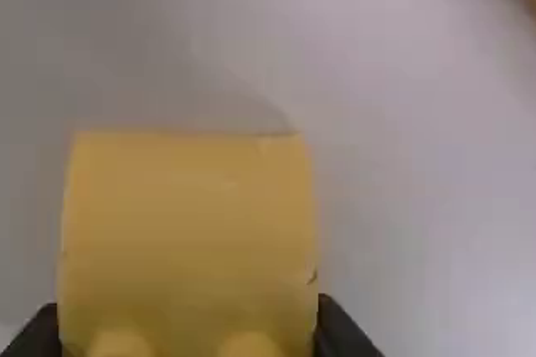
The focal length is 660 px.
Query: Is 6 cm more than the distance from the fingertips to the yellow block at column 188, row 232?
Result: yes
